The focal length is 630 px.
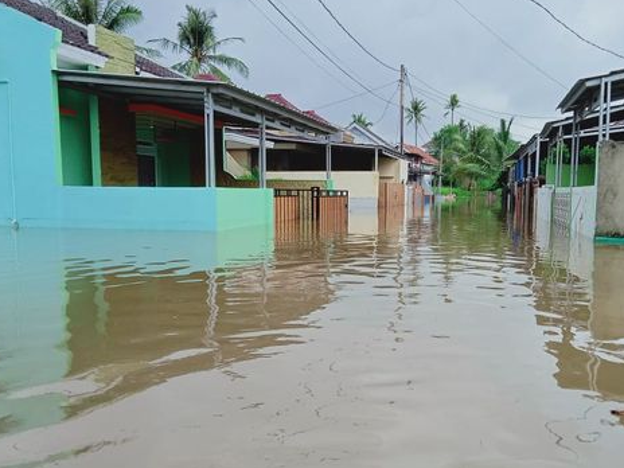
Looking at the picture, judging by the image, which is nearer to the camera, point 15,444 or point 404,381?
point 15,444

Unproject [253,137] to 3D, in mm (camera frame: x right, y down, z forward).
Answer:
(-2372, -3916, 26109)

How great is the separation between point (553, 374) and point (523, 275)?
16.1 ft

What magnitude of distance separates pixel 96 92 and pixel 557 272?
40.7 ft

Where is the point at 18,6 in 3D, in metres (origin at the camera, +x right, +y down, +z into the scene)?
(-7.83, -6.08, 17.63)

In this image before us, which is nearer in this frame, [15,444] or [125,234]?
[15,444]

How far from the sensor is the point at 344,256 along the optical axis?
11.1 m

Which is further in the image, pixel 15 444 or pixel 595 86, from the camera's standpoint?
pixel 595 86

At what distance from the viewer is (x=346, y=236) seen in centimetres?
1579

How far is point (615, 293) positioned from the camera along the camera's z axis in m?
7.00

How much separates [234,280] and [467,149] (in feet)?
183

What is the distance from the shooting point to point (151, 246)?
11.6 metres

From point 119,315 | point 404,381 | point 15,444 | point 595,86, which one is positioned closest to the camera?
point 15,444

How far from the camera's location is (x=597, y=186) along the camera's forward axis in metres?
12.9

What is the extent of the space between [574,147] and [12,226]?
14.7 meters

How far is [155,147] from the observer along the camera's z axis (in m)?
22.4

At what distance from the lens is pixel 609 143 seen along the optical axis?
12.7 metres

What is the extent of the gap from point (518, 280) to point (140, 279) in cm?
486

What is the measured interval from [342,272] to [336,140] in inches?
874

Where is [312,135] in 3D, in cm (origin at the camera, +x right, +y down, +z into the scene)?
(4, -400, 2579)

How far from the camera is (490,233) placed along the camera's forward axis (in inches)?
681

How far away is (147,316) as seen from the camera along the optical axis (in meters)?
5.80

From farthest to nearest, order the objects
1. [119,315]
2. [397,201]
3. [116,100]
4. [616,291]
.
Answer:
1. [397,201]
2. [116,100]
3. [616,291]
4. [119,315]
